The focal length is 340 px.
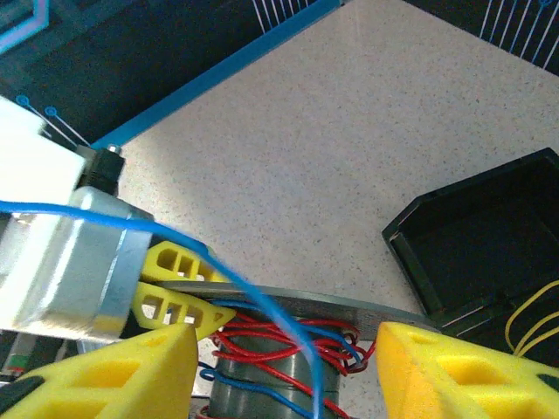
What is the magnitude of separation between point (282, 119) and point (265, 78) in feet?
0.374

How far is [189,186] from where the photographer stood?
0.550 metres

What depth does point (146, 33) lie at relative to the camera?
1.976ft

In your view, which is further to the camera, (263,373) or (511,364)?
(263,373)

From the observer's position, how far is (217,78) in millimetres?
679

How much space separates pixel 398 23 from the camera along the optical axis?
608mm

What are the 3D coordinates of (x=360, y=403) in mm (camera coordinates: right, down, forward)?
(81, 193, 344)

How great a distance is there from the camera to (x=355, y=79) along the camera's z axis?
1.861ft

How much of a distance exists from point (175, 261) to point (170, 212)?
37.7 centimetres

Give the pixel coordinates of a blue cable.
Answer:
(87, 212)

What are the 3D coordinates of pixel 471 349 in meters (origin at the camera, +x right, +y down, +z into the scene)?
(0.041, 0.029, 0.073)

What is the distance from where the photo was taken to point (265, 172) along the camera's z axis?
522 mm

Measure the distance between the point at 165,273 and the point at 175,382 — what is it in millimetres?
94

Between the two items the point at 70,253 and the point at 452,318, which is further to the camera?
the point at 452,318

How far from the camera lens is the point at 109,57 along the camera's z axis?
1.965 ft

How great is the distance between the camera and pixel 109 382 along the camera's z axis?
0.074m

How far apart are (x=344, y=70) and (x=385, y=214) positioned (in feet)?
0.948

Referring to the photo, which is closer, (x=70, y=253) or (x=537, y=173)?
(x=70, y=253)
